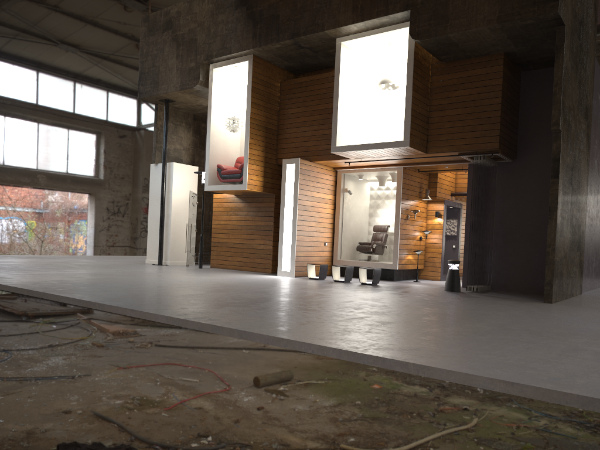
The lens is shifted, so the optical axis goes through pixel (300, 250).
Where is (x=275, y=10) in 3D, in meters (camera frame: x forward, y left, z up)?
(12.70, 0.60, 5.88)

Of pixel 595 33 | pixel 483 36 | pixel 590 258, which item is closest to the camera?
pixel 483 36

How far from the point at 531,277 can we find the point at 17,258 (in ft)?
47.8

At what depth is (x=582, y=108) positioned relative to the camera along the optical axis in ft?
36.8

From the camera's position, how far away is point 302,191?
13.5 metres

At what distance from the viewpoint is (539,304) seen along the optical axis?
30.6 ft

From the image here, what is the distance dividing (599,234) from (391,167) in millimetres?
6275

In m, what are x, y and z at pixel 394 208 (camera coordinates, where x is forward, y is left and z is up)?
(15.51, -2.83, 1.26)

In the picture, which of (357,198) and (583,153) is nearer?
(583,153)

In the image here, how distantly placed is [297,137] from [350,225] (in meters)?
2.99

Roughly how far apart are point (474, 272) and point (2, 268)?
34.9ft

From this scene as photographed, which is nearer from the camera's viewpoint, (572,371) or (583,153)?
(572,371)

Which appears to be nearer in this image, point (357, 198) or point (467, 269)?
point (467, 269)

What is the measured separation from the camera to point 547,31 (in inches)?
383

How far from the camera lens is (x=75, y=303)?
7207 millimetres

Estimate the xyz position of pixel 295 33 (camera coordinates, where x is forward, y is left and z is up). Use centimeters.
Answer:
(1233, 12, 518)

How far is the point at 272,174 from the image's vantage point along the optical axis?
1434cm

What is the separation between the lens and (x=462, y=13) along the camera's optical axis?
32.5 ft

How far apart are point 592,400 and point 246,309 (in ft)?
14.4

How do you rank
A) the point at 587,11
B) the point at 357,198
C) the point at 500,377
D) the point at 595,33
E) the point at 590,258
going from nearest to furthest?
the point at 500,377 → the point at 587,11 → the point at 595,33 → the point at 590,258 → the point at 357,198

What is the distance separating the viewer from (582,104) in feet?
36.5

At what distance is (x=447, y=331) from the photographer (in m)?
5.87

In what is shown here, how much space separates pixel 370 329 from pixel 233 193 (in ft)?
32.5
